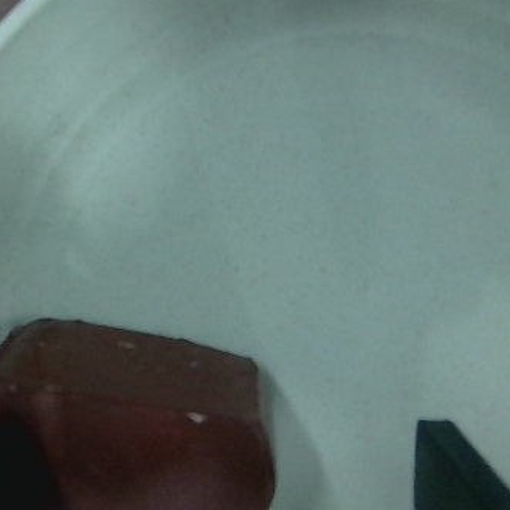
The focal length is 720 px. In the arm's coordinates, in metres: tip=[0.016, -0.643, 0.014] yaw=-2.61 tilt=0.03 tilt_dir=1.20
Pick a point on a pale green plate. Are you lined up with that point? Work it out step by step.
Pale green plate: at (320, 124)
Going straight down, the gripper lands at: (219, 448)
Error right in the picture ≈ 0.023 m
Error up in the picture ≈ 0.071 m
Picture right, in the arm's axes = (cos(yaw), sin(yaw)) = (cos(-2.61), sin(-2.61)) = (-0.862, -0.507)
Picture up, in the arm's axes = (-sin(yaw), cos(yaw)) = (0.507, -0.862)
Move = error right · picture right + error up · picture up = 0.023 · (-0.862, -0.507) + 0.071 · (0.507, -0.862) = (0.016, -0.073) m
Target = tip + move = (0.016, -0.643) + (0.016, -0.073) = (0.032, -0.716) m
Length of the move = √(0.016² + (-0.073)²) = 0.075 m
Lined up (within 0.02 m)? 0.075 ≥ 0.02, so no
